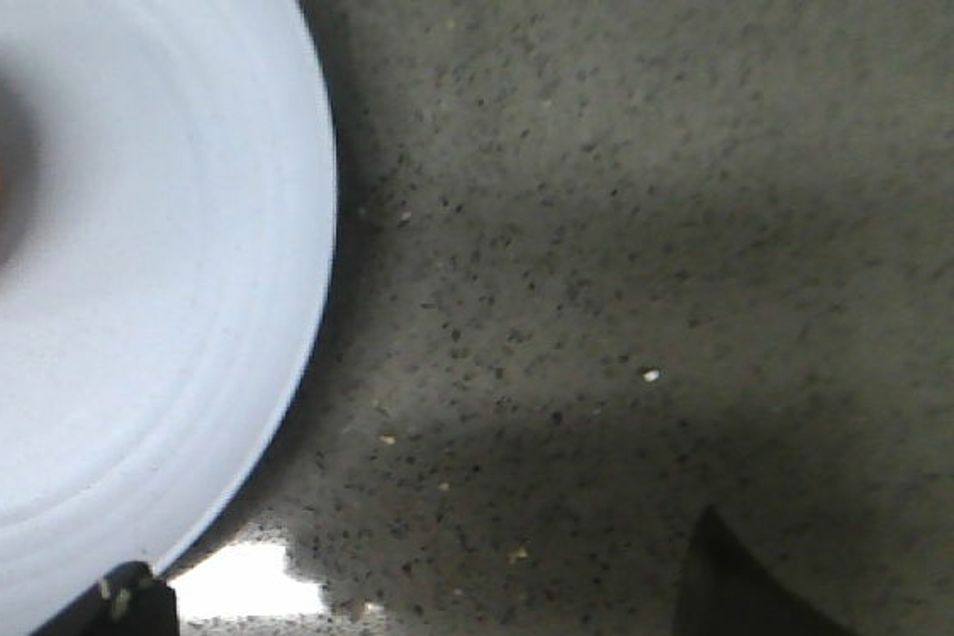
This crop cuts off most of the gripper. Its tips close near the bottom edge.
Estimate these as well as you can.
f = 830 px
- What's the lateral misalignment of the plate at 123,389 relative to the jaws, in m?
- 0.078 m left or so.
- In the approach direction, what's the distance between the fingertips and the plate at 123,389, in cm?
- Estimated 10.7 cm.
